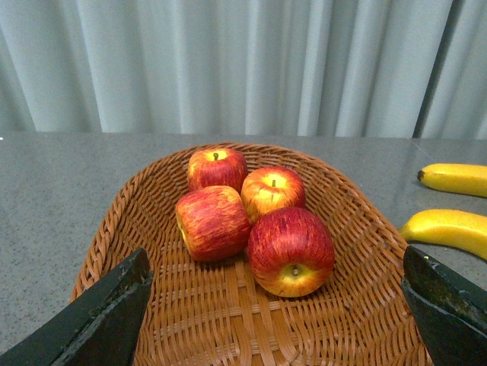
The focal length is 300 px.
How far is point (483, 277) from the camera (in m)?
0.294
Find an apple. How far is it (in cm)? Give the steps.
Position in the image: (290, 249)
Opposite edges: (280, 209), (301, 295)
Span in pixels = sqrt((301 - 280)^2 + (295 - 209)^2) = 89 px
Physical span: about 7.0 cm
Depth = focal length * physical span / span in pixels = 300 * 7.0 / 89 = 23.6 cm
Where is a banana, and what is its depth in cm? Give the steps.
Position in the image: (455, 178)
Opposite edges: (451, 191), (455, 164)
Span in pixels = sqrt((455 - 451)^2 + (191 - 164)^2) = 27 px
Physical span: about 3.8 cm
Depth = focal length * physical span / span in pixels = 300 * 3.8 / 27 = 42.2 cm
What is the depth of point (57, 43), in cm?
57.3
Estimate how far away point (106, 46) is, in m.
0.548
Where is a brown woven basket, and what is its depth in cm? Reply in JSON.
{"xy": [210, 316], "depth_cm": 24.0}
